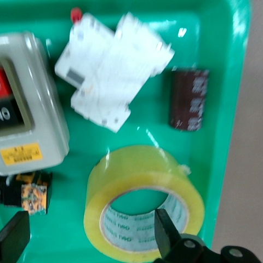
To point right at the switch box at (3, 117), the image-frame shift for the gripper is up.
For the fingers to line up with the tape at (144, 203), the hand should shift 0.054 meters right.
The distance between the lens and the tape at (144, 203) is 0.245 meters.
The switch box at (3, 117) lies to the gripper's left.
